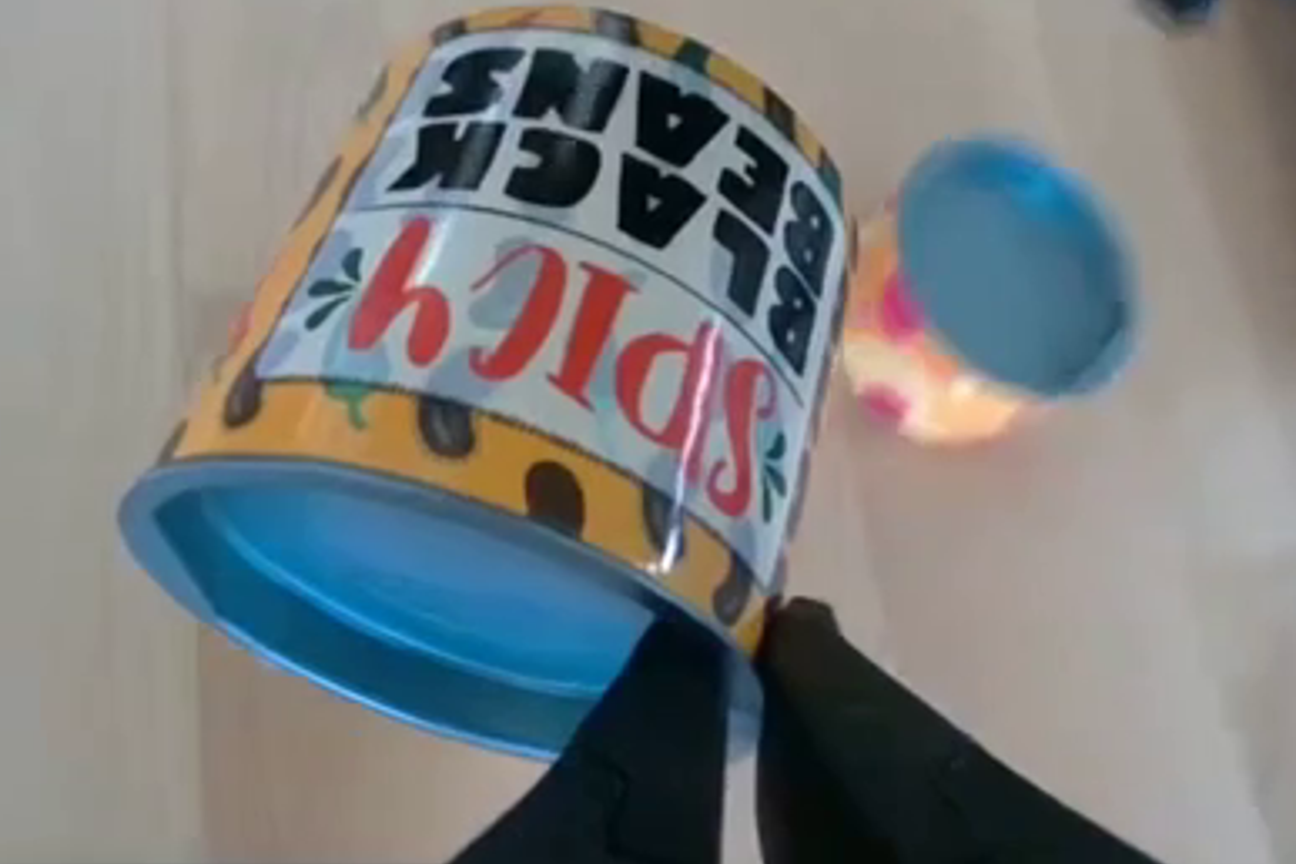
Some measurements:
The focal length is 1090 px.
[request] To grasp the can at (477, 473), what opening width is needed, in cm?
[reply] 5.4 cm.
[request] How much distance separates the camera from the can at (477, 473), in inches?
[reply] 3.2 in.
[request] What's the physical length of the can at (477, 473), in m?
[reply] 0.082 m.
